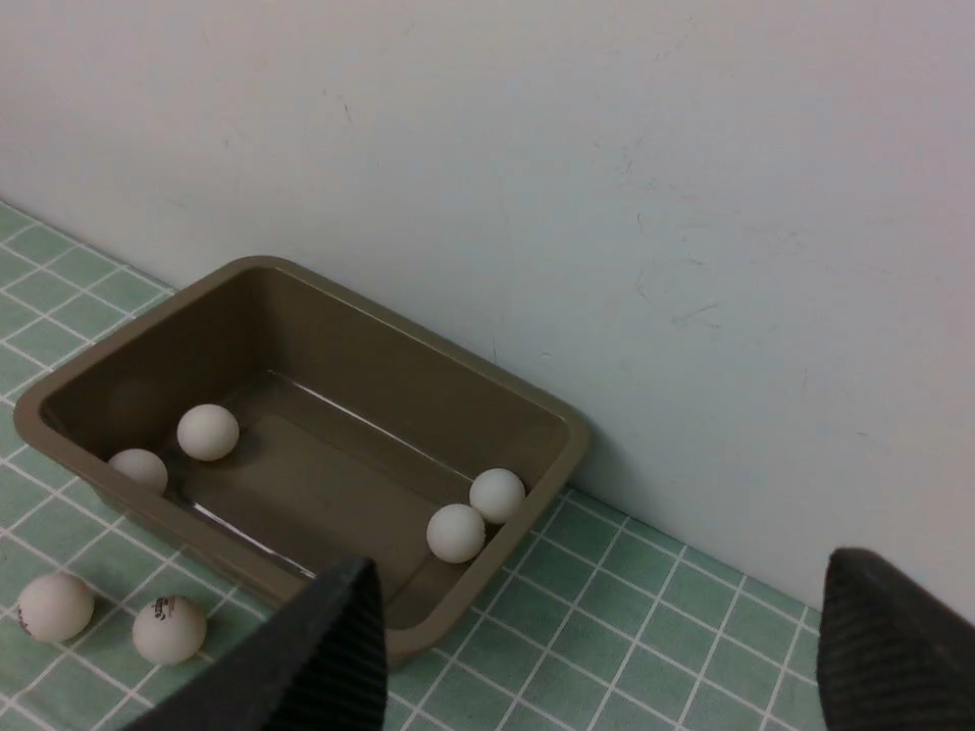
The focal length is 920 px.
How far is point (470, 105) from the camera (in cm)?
55.3
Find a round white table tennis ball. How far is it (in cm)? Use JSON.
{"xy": [171, 620], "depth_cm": 53.2}
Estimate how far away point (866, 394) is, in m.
0.55
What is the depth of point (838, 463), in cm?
58.8
